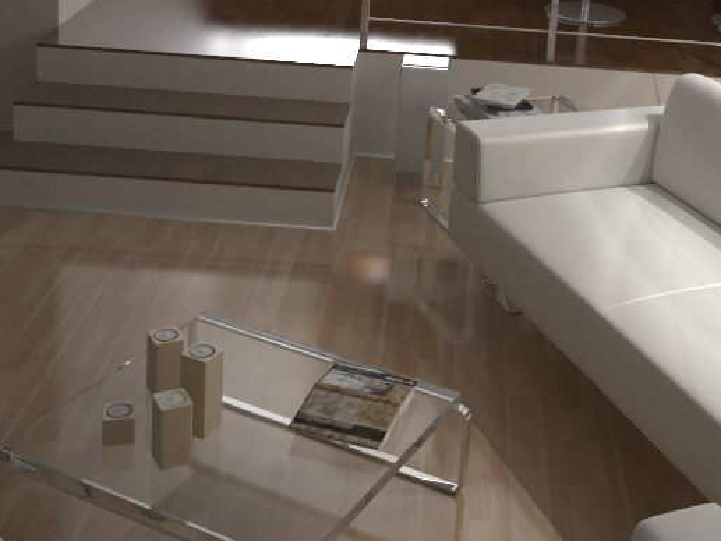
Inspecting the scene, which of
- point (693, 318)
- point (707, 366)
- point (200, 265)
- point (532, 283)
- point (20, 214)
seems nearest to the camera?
point (707, 366)

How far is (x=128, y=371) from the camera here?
9.85ft

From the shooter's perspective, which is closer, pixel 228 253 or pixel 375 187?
pixel 228 253

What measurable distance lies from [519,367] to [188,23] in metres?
2.29

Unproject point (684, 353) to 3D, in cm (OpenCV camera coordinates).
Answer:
(75, 19, 287)

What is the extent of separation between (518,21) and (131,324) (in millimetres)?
2472

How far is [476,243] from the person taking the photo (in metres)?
3.67

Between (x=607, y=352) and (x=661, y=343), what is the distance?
6.3 inches

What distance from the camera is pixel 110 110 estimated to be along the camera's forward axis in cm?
451

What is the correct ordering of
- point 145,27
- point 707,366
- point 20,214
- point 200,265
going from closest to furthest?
point 707,366 → point 200,265 → point 20,214 → point 145,27

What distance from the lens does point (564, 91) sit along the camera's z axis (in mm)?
4851

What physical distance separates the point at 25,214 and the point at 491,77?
1821 mm

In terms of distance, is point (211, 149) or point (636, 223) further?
point (211, 149)

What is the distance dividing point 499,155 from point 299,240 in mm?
932

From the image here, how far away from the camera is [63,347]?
11.8ft

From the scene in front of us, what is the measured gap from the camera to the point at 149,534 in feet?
9.50

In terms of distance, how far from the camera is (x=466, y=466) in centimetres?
302

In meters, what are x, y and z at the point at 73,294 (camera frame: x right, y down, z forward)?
(-0.86, 0.06, 3.87)

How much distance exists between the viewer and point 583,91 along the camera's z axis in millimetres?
4841

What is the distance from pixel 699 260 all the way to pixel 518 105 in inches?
42.9

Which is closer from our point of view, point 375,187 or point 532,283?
point 532,283

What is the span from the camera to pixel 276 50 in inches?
187

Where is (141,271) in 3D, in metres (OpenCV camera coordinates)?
(-0.69, -0.01, 4.03)
